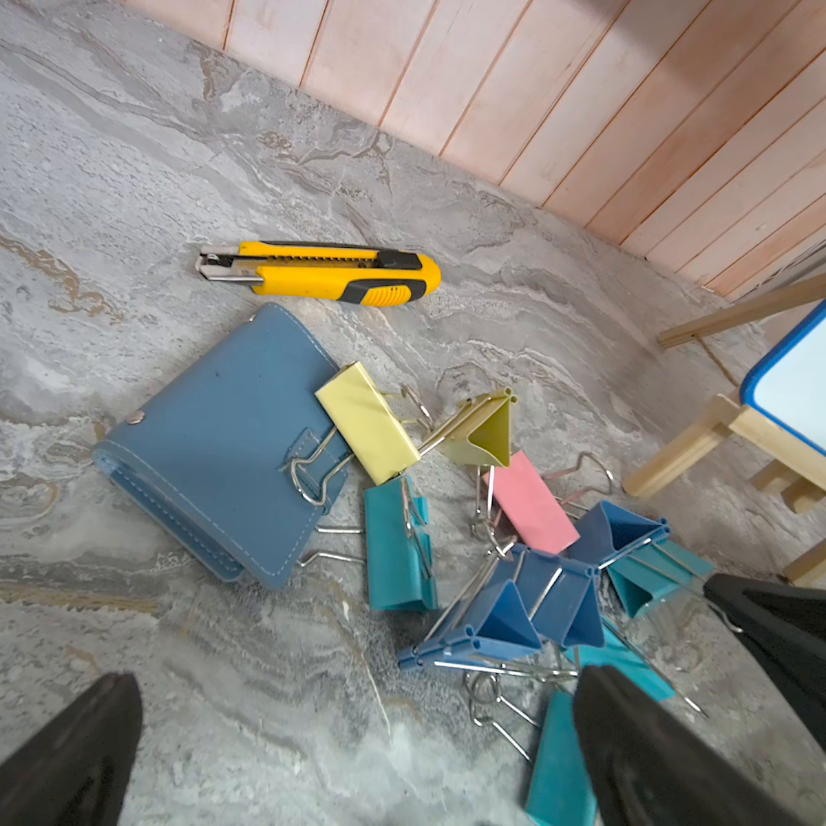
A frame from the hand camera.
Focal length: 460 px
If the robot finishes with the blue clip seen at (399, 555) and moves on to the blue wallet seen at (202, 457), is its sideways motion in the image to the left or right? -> left
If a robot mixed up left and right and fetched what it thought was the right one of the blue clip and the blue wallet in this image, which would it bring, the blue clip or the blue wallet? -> the blue wallet
